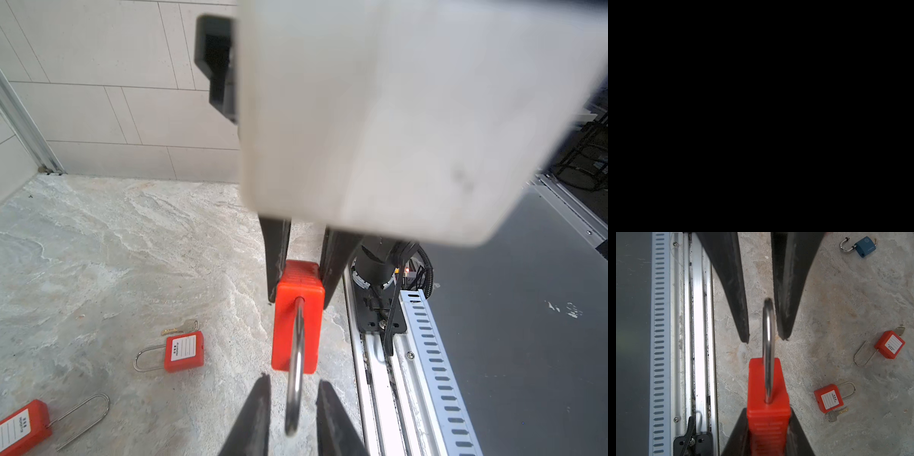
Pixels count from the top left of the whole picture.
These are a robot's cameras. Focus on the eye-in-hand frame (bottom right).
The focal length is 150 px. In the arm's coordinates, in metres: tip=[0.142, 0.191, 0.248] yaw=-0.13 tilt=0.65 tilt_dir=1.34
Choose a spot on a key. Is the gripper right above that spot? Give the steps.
Key: pixel (834, 415)
Going straight down, the gripper lands at: (761, 417)
Gap right in the picture ≈ 0.174 m
Gap up in the picture ≈ -0.076 m
Picture right, in the arm's axes = (cos(yaw), sin(yaw)) = (cos(-0.13), sin(-0.13)) = (0.992, -0.130)
Picture up, in the arm's axes = (-sin(yaw), cos(yaw)) = (0.130, 0.992)
Move = gap right × picture right + gap up × picture up = 0.174 × (0.992, -0.130) + (-0.076) × (0.130, 0.992) = (0.163, -0.098) m
Goal = tip + move = (0.142, 0.191) + (0.163, -0.098) = (0.305, 0.093) m
Length of the move = √(0.163² + (-0.098)²) = 0.190 m
Lined up (within 0.02 m)? 0.190 ≥ 0.02, so no
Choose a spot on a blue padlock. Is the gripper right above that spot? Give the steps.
Blue padlock: pixel (865, 246)
Going straight down, the gripper lands at: (761, 417)
Gap right in the picture ≈ 0.266 m
Gap up in the picture ≈ 0.280 m
Picture right, in the arm's axes = (cos(yaw), sin(yaw)) = (cos(-0.13), sin(-0.13)) = (0.992, -0.130)
Picture up, in the arm's axes = (-sin(yaw), cos(yaw)) = (0.130, 0.992)
Move = gap right × picture right + gap up × picture up = 0.266 × (0.992, -0.130) + 0.280 × (0.130, 0.992) = (0.300, 0.243) m
Goal = tip + move = (0.142, 0.191) + (0.300, 0.243) = (0.442, 0.434) m
Length of the move = √(0.300² + 0.243²) = 0.386 m
Lined up (within 0.02 m)? 0.386 ≥ 0.02, so no
